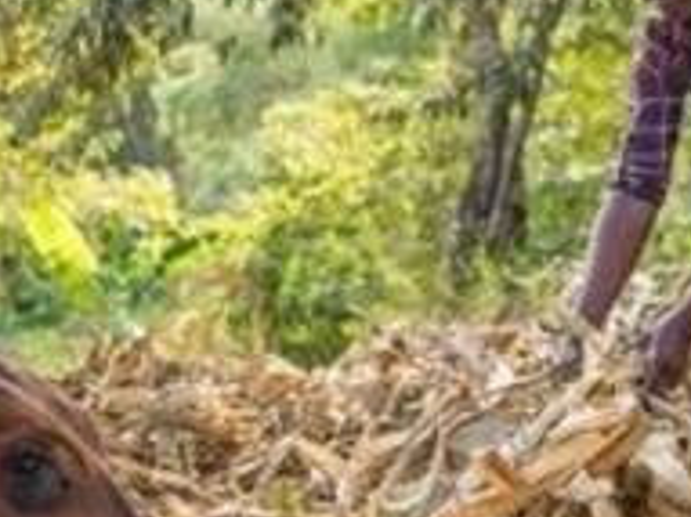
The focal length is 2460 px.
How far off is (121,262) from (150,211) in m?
0.88

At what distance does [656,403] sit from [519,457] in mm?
317

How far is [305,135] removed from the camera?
1425 centimetres

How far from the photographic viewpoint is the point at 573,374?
14.8ft

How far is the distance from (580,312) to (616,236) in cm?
17

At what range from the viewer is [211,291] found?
13337mm

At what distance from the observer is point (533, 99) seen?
11548 mm

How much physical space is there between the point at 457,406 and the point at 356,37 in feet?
57.7

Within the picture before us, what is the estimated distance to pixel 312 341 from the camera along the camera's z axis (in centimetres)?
1198

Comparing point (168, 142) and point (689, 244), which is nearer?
point (689, 244)

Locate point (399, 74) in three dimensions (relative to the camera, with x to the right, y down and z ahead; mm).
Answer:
(302, -1028, 13752)

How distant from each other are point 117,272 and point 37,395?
12711 millimetres

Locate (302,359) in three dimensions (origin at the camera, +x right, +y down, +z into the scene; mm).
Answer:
(-210, 489, 11865)

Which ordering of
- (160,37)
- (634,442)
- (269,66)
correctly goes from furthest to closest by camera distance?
(269,66) > (160,37) > (634,442)

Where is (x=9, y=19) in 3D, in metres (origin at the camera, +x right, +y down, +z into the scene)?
(-1.57, -1.11, 11.45)

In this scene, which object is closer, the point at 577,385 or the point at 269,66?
the point at 577,385

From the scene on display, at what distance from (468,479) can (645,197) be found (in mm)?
759

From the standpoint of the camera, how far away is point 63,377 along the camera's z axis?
31.4 feet

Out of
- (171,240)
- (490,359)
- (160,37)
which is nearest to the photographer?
(490,359)

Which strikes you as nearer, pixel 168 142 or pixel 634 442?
pixel 634 442

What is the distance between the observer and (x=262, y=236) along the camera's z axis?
12.9m

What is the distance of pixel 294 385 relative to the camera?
831cm

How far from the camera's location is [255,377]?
28.0 ft
